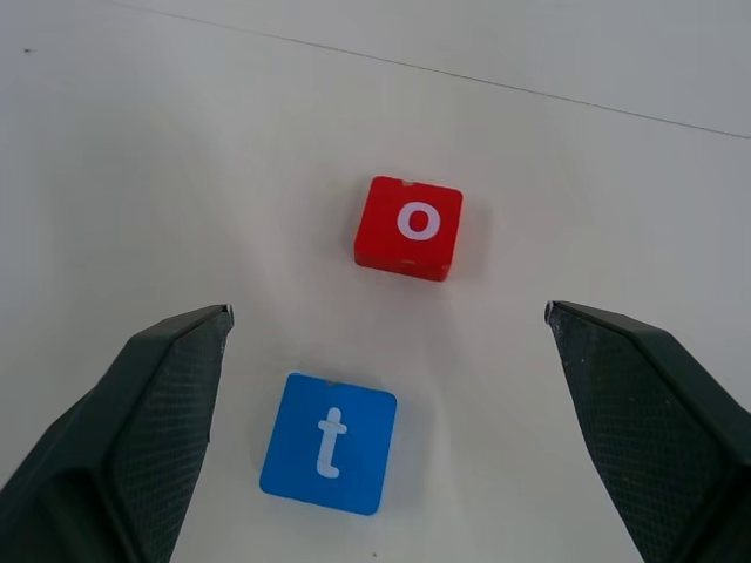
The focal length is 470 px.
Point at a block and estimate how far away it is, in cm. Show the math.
Location: (326, 456)
Edges: (317, 503), (342, 384)
Span in pixels = √((342 - 317)² + (503 - 384)²) = 122 px
Real span ≈ 3.3 cm
Depth = focal length × real span / span in pixels = 470 × 3.3 / 122 = 12.7 cm
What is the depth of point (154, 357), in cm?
7.0
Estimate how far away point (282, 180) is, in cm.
19.1
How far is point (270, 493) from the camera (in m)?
0.125
